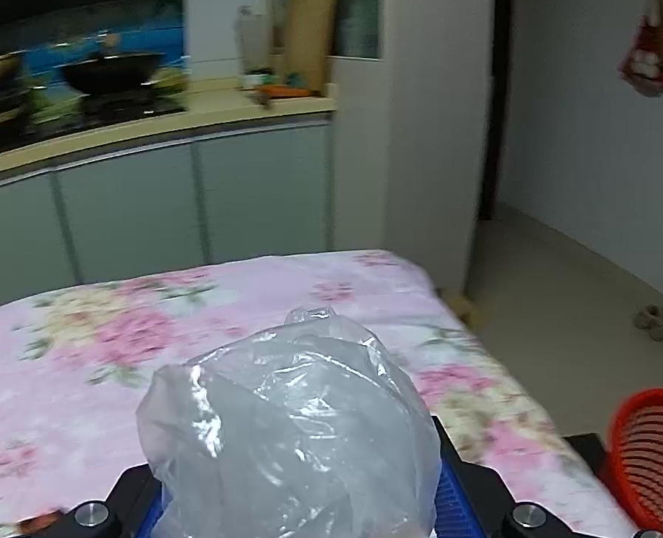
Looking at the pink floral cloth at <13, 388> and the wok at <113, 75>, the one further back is the wok.
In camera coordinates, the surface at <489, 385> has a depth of 14 inches.
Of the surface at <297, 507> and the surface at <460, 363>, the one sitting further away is the surface at <460, 363>.
